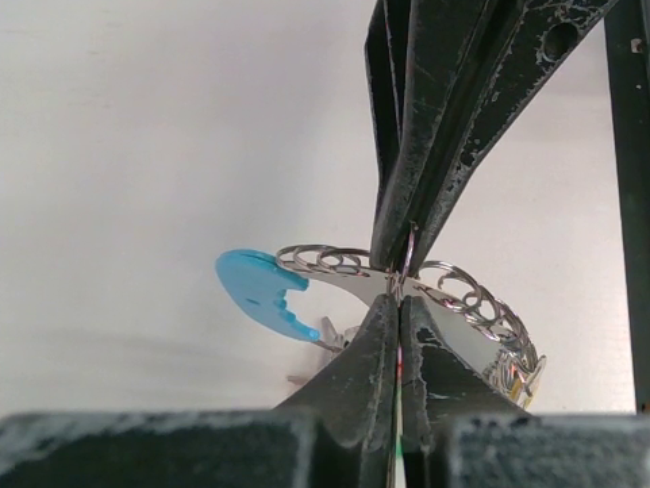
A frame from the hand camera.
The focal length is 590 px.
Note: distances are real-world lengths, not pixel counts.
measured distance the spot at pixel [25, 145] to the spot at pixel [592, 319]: 461 millimetres
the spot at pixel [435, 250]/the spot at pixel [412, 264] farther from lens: The spot at pixel [435, 250]
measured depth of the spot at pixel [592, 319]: 357 millimetres
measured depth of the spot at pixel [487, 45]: 131 millimetres
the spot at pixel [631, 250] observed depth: 375 millimetres
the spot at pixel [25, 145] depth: 512 millimetres
